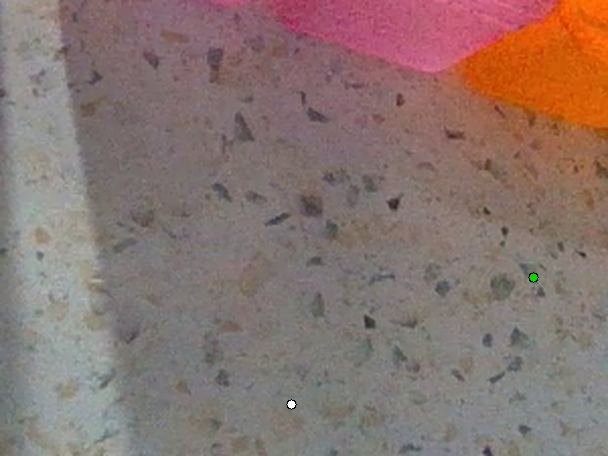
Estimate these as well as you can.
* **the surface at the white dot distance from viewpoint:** 9 cm.
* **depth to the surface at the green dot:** 11 cm.
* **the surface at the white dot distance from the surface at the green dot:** 4 cm.
